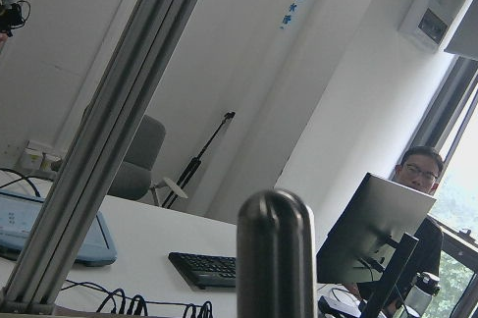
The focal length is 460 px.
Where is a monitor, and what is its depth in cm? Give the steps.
Pixel: (386, 209)
Edges: (339, 282), (402, 185)
Span in pixels = sqrt((402 - 339)**2 + (282 - 185)**2) = 116 px
True span ~ 31.5 cm
Distance from the camera = focal length * true span / span in pixels = 460 * 31.5 / 116 = 124.9 cm
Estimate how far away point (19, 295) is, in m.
0.589
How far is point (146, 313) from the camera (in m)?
0.791
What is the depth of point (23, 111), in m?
2.407
